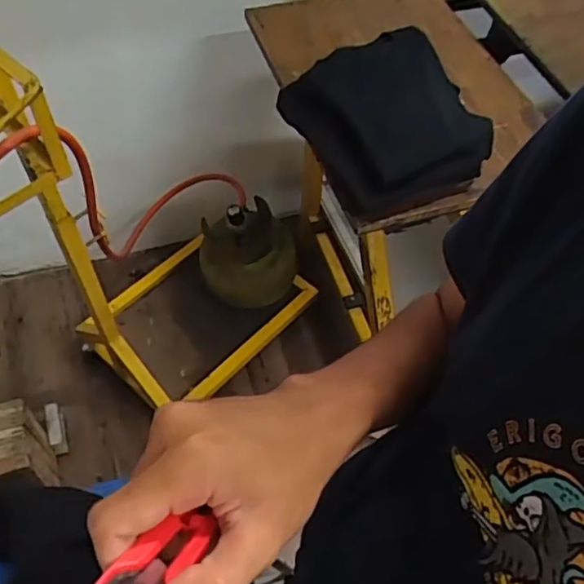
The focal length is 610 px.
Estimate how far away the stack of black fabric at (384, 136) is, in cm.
95.2
